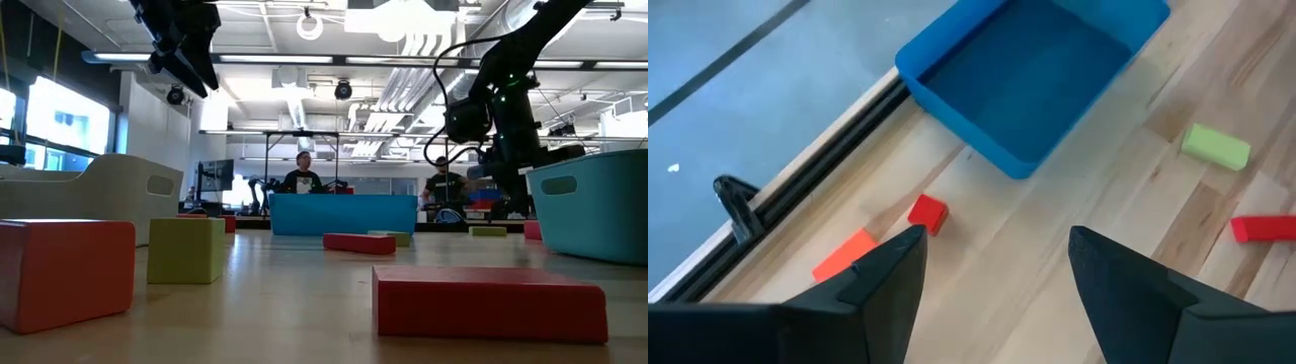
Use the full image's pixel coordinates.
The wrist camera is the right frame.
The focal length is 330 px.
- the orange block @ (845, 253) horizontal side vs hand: left
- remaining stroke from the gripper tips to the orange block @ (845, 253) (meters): 0.164
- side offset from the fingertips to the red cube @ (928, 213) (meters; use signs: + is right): -0.054
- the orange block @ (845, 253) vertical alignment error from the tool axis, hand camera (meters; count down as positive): 0.108
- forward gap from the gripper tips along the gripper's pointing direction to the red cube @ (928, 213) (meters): 0.190
